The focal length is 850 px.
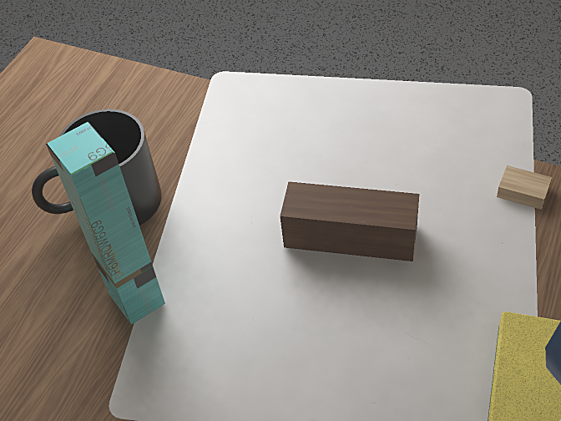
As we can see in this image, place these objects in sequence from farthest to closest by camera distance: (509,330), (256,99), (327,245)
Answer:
(256,99), (327,245), (509,330)

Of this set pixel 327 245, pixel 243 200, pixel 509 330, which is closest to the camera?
pixel 509 330

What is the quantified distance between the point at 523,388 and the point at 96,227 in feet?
1.186

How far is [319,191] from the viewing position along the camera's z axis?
795 mm

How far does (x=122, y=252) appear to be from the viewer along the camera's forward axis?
0.705 meters

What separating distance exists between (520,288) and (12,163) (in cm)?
54.0

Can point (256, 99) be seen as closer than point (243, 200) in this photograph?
No

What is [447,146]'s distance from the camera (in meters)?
0.883

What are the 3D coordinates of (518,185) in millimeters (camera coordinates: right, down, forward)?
(229, -25, 824)

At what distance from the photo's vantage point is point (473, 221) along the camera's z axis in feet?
2.688

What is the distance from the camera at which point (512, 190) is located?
0.820 metres

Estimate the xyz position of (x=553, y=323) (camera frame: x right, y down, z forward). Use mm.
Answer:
(228, 95, 715)

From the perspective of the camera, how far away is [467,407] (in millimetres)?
700

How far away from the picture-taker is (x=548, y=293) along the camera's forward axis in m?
0.762

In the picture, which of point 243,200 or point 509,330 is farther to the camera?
point 243,200

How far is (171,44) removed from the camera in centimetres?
214.4

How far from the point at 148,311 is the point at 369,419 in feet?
0.732

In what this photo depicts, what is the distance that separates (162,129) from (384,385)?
384 mm

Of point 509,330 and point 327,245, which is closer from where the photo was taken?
point 509,330

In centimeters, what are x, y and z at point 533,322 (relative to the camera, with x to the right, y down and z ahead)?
(21.3, 9.4, 71.7)

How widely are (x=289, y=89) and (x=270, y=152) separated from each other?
0.096 m

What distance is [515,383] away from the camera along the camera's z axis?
2.242 ft

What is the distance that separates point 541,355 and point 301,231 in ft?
0.777
